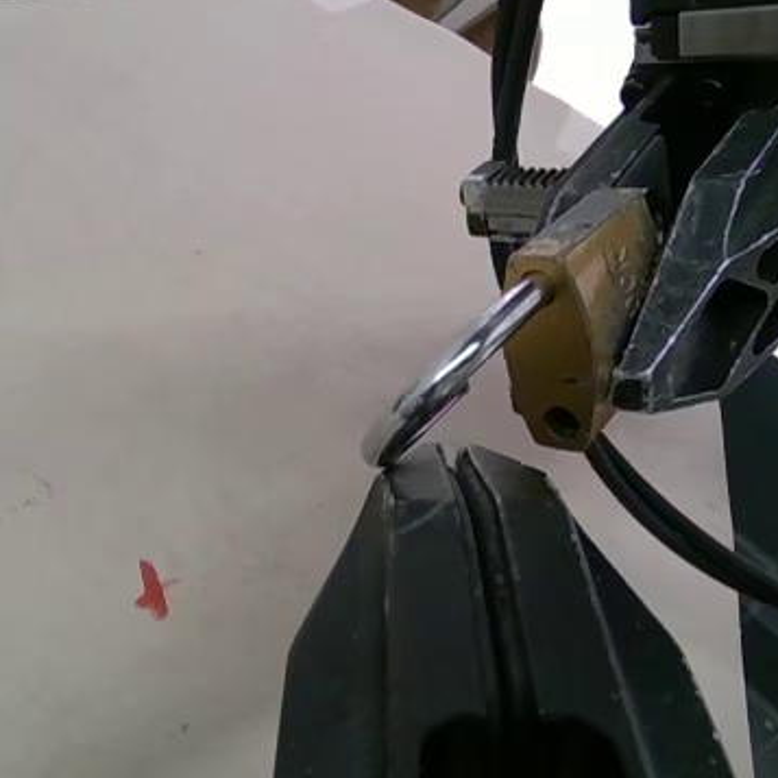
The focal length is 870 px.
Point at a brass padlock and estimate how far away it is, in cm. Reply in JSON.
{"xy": [574, 336], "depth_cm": 9.1}
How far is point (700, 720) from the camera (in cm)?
6.3
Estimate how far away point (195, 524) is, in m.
0.221
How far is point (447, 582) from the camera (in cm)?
6.9
